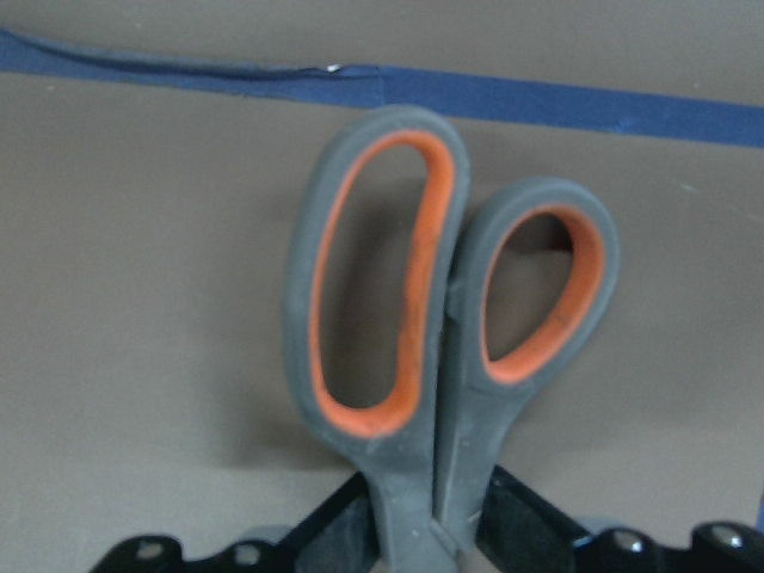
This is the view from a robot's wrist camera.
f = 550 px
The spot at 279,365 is 0 cm above the tabletop.
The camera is 14 cm above the tabletop.
